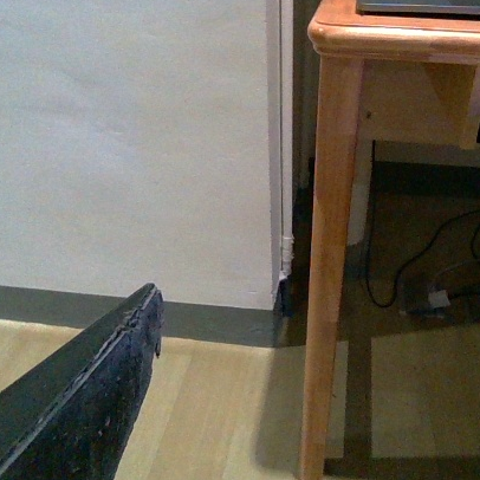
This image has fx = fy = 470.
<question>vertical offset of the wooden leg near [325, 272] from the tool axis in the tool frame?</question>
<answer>10.3 in down</answer>
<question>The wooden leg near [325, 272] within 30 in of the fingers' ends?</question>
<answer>Yep</answer>
